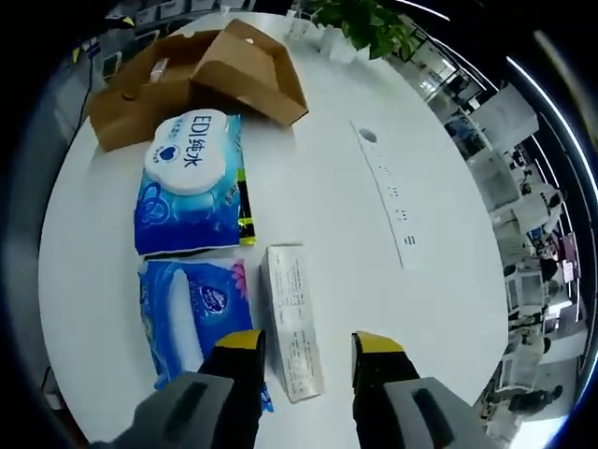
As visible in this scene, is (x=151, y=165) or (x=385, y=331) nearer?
(x=151, y=165)

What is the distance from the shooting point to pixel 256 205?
209 millimetres

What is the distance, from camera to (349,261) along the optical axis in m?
0.230

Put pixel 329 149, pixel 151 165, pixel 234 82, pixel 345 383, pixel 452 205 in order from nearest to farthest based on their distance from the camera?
pixel 151 165 → pixel 234 82 → pixel 345 383 → pixel 329 149 → pixel 452 205

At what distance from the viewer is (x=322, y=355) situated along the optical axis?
18.4 cm

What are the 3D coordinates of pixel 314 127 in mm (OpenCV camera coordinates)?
(9, -183, 282)

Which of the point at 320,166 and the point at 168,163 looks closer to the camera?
the point at 168,163

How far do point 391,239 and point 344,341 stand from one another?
15.4 centimetres

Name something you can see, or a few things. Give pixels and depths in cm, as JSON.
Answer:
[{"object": "narrow white carton", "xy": [291, 319], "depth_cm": 12.8}, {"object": "blue-and-white wet-wipe pack", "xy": [189, 182], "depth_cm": 11.9}, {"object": "blue tissue pack", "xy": [192, 313], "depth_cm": 10.6}]

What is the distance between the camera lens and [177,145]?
0.124 meters

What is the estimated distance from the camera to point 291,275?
137 millimetres

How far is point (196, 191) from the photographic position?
0.123m

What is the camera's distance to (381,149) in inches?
13.02

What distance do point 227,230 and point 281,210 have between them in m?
0.080

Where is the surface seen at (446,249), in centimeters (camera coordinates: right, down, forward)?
(26.9, 1.6, 31.9)

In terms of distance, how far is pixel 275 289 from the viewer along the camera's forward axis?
0.130 meters

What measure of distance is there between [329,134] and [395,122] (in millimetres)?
261

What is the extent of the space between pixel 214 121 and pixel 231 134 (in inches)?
0.92
